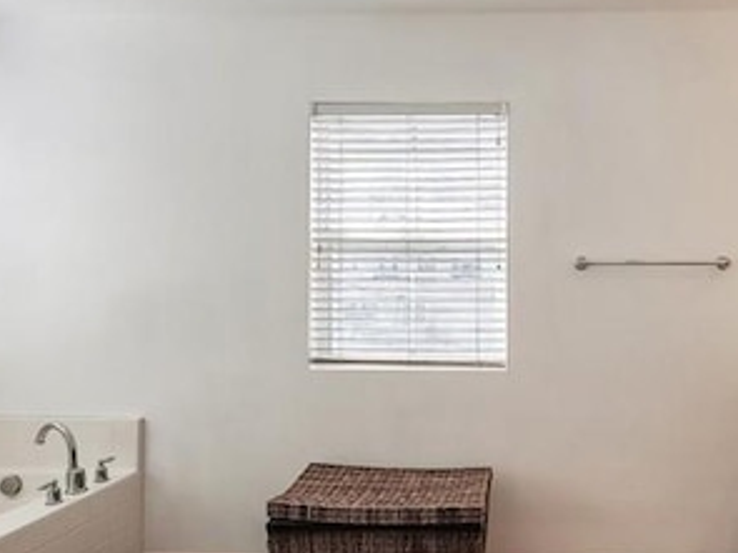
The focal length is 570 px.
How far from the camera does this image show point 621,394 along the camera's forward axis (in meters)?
2.30

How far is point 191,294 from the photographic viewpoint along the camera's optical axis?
2.86 m

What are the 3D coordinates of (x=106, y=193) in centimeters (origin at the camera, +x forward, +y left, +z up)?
(295, 108, 38)

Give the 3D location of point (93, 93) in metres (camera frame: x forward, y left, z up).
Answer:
(2.95, 1.13, 0.82)

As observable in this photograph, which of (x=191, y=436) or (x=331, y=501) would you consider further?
(x=191, y=436)

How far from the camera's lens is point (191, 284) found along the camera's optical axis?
112 inches

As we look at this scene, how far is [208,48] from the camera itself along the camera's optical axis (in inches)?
110

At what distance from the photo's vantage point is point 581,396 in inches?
92.4

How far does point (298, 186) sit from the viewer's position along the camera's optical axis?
271 centimetres

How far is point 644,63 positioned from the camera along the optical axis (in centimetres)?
223

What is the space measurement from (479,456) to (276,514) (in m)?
0.82

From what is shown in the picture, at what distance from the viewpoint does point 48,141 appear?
118 inches

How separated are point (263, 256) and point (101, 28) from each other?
124cm

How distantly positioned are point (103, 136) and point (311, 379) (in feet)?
4.64

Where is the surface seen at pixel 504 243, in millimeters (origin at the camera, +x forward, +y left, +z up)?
(2469, -617, 148)

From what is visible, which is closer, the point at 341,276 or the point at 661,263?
the point at 661,263

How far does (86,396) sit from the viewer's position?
300 cm

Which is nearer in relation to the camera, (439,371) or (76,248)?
(439,371)

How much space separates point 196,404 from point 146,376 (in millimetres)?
255

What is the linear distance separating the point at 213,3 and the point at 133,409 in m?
1.79

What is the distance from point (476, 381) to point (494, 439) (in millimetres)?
260
